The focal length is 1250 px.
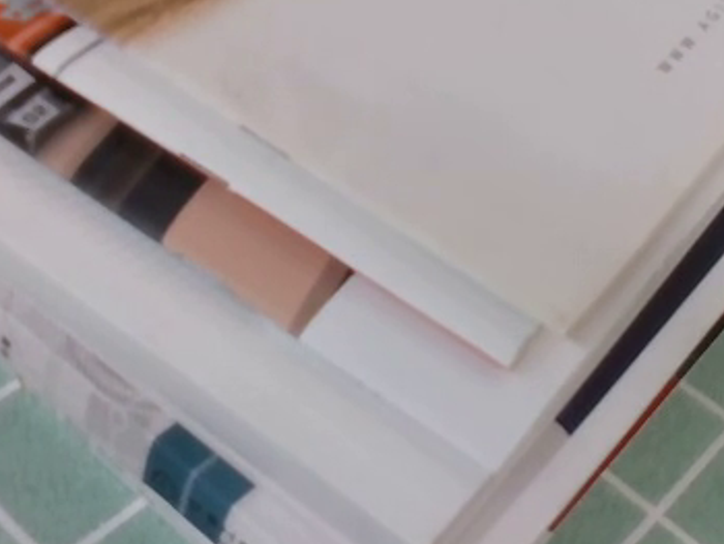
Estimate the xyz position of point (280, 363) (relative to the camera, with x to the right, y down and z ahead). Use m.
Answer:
(-0.015, 0.017, 0.228)

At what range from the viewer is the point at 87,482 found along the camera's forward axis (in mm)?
315

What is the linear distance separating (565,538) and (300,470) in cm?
11.9

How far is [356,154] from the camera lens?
9.63 inches

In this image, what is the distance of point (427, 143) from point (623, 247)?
44 mm

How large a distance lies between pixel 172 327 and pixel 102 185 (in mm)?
33

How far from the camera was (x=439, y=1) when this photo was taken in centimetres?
27.2

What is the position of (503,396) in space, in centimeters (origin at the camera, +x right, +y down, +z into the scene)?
(2.6, 2.3, 22.5)

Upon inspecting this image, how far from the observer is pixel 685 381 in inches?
13.62

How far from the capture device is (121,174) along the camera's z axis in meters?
0.245

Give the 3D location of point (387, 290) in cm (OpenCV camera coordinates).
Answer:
(0.5, 0.3, 23.0)

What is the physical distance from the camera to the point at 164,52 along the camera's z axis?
254 mm

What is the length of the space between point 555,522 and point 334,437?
0.161 feet

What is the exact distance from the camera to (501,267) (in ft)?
0.763

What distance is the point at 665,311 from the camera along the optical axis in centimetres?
26.0

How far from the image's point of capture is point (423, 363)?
8.96 inches

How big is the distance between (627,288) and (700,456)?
0.105m

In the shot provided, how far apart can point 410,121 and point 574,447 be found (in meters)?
0.073
